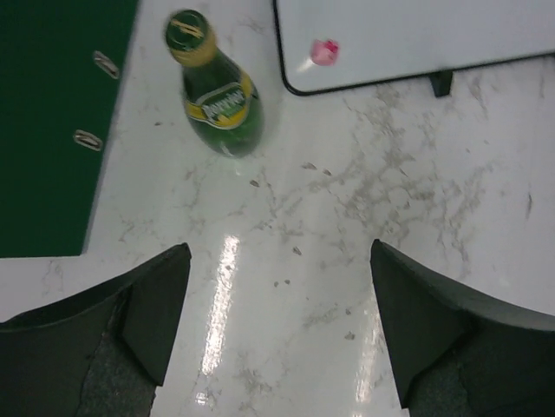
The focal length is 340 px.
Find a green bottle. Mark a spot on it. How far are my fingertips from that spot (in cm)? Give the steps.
Where the fingertips would meet: at (278, 252), depth ~ 14.9 cm
Green bottle: at (220, 95), depth ~ 23.8 cm
Ahead = object depth - fingertip depth = 23.8 - 14.9 = 8.9 cm
Right of the fingertips ~ -4.2 cm
Down from the fingertips ~ -9.9 cm
Distance = sqrt(ahead**2 + right**2 + down**2) = sqrt(8.9**2 + (-4.2)**2 + (-9.9)**2) = 14.0 cm
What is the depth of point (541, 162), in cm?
36.6
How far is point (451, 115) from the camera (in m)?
0.372
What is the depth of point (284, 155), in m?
0.370
